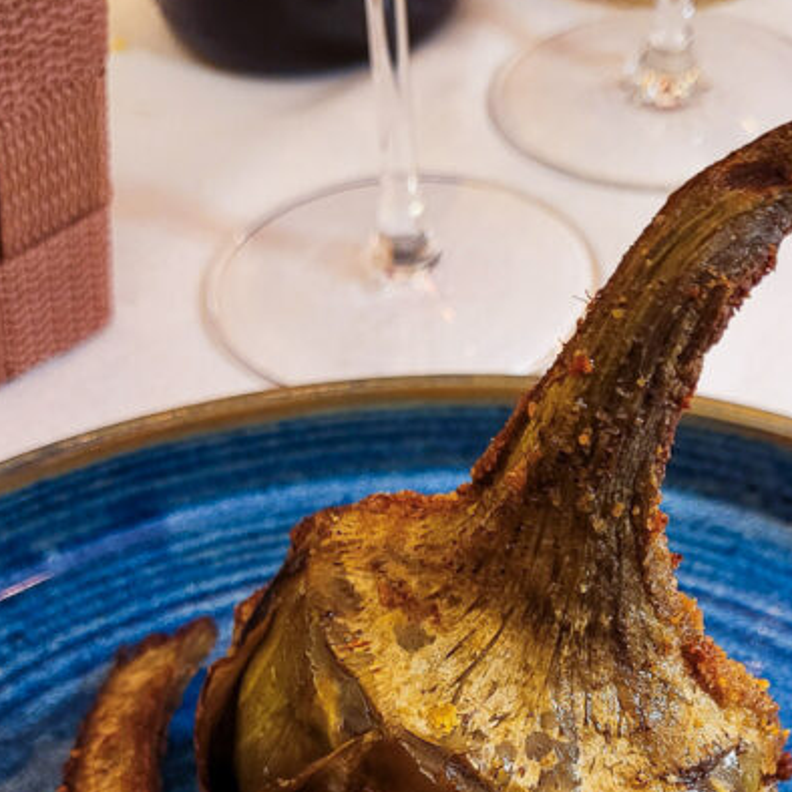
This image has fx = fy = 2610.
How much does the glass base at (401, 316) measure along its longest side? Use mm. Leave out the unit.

66

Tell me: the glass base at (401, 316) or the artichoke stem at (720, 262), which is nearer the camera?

artichoke stem

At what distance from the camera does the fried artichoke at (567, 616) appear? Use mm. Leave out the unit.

295

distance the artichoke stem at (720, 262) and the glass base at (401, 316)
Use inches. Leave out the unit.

6

